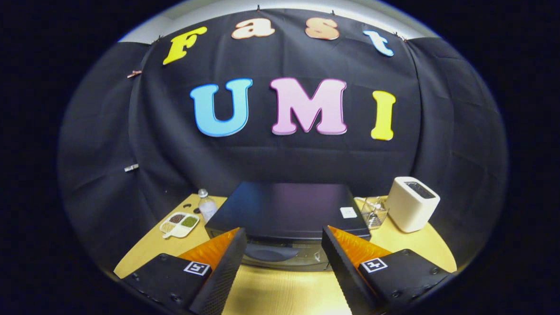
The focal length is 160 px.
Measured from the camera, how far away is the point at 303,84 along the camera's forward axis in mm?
658

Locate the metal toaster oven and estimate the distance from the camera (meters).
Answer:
(289, 210), 0.317 meters

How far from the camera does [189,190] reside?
777 mm

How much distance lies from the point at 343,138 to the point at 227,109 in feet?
1.942

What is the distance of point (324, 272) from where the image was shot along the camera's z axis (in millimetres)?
281

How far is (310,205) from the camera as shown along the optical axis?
33.3cm

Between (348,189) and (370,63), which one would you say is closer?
(348,189)

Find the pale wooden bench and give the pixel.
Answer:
(277, 299)

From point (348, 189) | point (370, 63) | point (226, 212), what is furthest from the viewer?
point (370, 63)

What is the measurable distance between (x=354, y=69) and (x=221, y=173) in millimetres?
948

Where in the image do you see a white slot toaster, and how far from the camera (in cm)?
(412, 204), 34.9 cm

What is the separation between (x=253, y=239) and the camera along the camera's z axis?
0.242 m

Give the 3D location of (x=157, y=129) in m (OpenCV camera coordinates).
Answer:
(-0.683, -0.195, 0.661)

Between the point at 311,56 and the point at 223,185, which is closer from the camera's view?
the point at 311,56

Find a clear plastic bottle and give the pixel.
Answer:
(207, 205)

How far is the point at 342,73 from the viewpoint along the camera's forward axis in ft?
2.067

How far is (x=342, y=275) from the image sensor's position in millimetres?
67

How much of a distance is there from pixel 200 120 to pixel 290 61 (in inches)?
22.02

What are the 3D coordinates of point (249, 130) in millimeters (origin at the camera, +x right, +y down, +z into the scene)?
(-144, -150, 729)

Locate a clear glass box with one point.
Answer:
(374, 212)

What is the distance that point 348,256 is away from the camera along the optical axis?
0.078 metres

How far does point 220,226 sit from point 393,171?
954 mm
